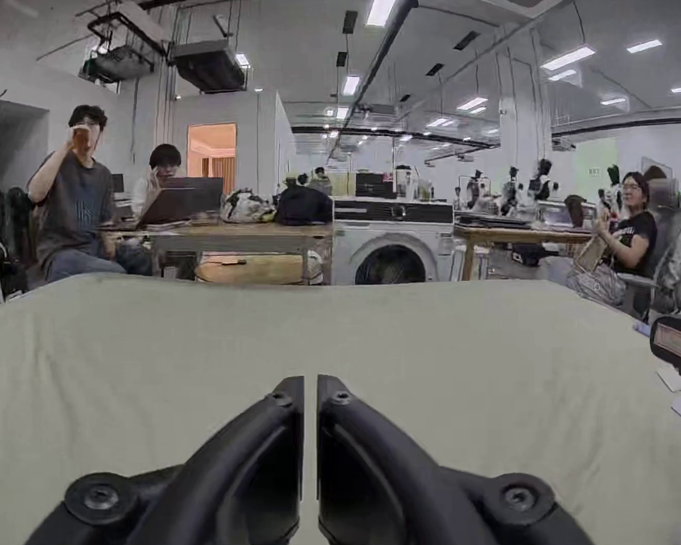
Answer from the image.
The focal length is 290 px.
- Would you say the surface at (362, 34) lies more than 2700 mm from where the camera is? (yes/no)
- yes
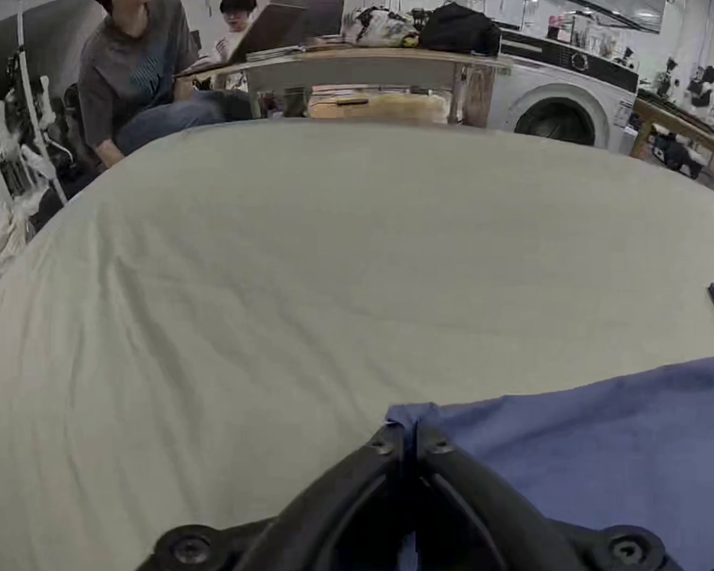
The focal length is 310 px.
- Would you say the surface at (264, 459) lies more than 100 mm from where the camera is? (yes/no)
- yes
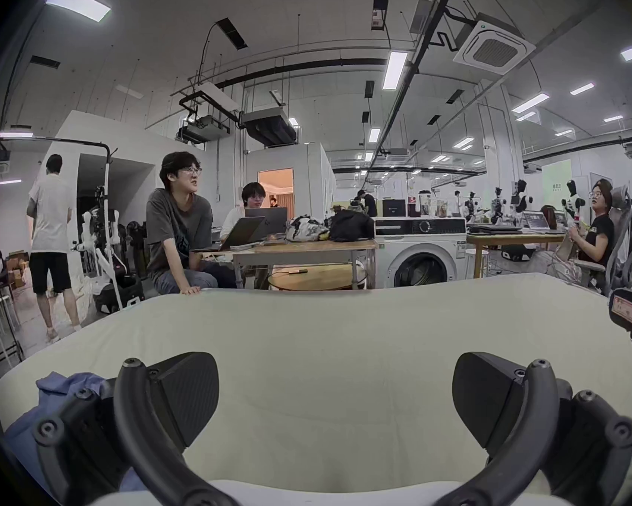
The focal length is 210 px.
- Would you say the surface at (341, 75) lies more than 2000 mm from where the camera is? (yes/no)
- yes
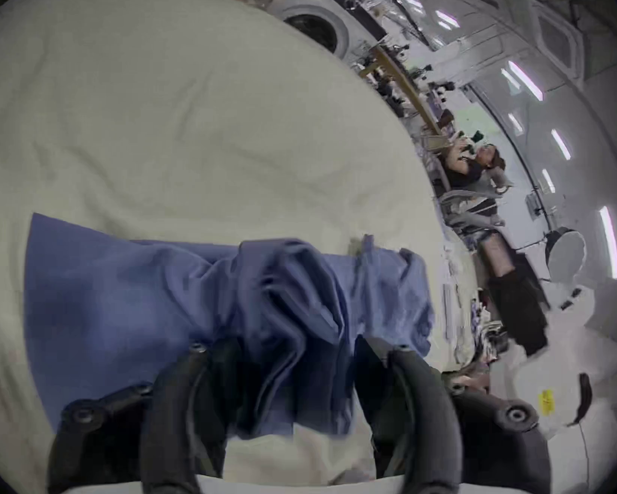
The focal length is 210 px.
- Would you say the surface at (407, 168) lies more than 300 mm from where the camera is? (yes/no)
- yes
